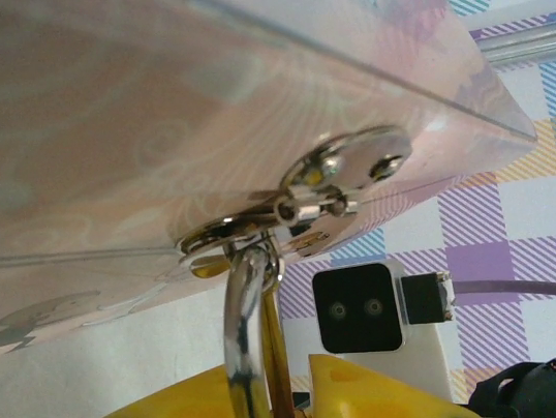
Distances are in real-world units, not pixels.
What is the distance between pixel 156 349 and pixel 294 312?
1.263ft

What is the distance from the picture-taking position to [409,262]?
0.622 m

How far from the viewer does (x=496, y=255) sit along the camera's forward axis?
0.589m

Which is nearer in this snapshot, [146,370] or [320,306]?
[320,306]

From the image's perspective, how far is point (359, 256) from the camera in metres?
0.646

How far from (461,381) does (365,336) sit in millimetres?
477

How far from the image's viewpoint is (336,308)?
196 mm

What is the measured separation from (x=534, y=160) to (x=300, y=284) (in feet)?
1.319

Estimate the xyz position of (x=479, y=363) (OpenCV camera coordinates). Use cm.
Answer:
(28.7, 22.1, 56.6)

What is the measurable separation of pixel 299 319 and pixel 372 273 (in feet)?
1.574

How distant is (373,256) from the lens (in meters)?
0.639

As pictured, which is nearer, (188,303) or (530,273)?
(188,303)

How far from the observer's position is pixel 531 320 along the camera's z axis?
1.832 ft

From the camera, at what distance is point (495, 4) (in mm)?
559

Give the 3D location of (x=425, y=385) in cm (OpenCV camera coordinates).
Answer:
(6.6, 7.9, 17.8)

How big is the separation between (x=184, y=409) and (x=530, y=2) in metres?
0.686

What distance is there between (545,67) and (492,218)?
0.249 m

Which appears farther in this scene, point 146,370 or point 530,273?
point 530,273

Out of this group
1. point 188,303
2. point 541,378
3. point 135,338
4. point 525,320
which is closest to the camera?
point 541,378

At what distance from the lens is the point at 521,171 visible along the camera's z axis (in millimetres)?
603

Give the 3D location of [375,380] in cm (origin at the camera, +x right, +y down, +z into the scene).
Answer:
(1.8, 3.2, 7.4)

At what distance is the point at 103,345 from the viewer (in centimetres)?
23.8

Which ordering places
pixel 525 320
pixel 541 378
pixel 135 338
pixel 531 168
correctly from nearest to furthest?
pixel 541 378, pixel 135 338, pixel 525 320, pixel 531 168
